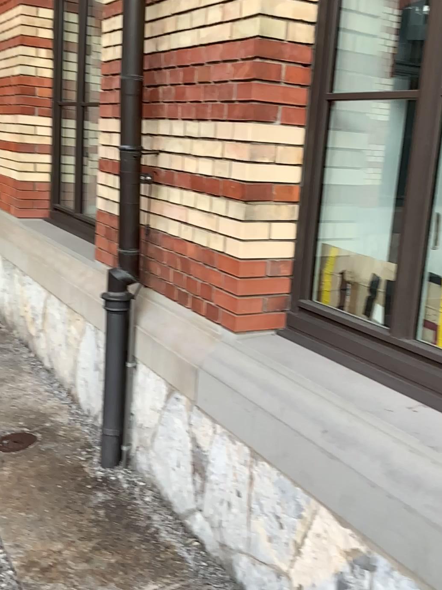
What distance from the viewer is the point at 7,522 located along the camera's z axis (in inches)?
108

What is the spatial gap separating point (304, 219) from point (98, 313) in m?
1.53

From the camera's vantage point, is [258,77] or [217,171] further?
[217,171]

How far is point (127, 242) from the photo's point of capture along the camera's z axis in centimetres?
304

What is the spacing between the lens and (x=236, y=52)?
2.51 m

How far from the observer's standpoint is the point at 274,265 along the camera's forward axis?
256 cm

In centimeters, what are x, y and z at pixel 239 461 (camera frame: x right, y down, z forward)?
(7, 58, 240)

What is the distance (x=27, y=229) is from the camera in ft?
15.8

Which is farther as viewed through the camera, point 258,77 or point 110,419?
point 110,419

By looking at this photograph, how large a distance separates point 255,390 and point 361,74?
1314 millimetres

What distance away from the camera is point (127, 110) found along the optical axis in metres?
2.94

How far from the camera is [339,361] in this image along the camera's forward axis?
92.3 inches

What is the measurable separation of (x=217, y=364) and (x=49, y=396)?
1.74m

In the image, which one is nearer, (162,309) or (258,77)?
(258,77)

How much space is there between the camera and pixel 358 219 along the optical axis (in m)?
2.82

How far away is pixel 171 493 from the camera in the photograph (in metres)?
2.86

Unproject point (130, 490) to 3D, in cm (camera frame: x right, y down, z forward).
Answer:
(-39, 85, 303)

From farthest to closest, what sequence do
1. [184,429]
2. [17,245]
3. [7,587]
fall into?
[17,245], [184,429], [7,587]

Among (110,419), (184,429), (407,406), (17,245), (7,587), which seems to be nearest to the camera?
(407,406)

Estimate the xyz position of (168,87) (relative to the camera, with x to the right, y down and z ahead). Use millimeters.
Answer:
(-222, -881, 2881)

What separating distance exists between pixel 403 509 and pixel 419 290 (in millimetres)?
720

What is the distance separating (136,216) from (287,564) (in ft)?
5.42

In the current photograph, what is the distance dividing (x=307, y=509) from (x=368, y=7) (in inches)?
72.9
